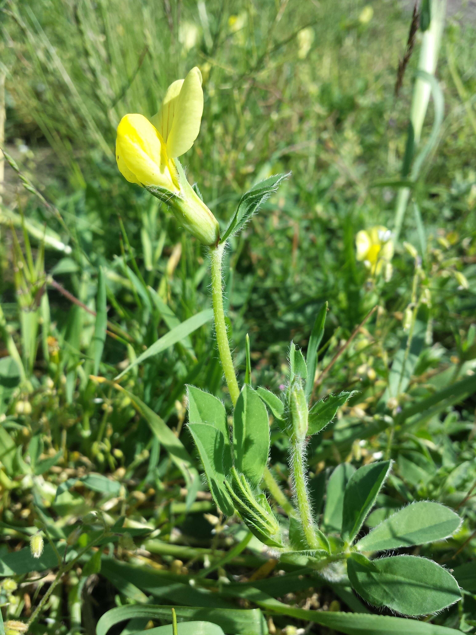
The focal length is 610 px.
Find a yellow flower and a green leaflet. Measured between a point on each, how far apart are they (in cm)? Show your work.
Yellow flower: pixel (164, 151), depth ~ 10.0 cm
Green leaflet: pixel (211, 442), depth ~ 10.1 cm
Difference in the image plane ~ 4.8 cm
Depth difference = 10.1 - 10.0 = 0.1 cm
Total distance = sqrt(difference in the image plane**2 + depth difference**2) = sqrt(4.8**2 + 0.1**2) = 4.8 cm
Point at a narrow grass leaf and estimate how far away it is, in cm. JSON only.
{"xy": [100, 321], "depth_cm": 14.2}
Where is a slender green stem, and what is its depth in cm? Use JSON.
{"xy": [221, 322], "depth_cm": 10.3}
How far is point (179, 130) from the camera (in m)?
0.095
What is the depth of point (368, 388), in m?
0.159
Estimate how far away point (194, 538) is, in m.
0.144
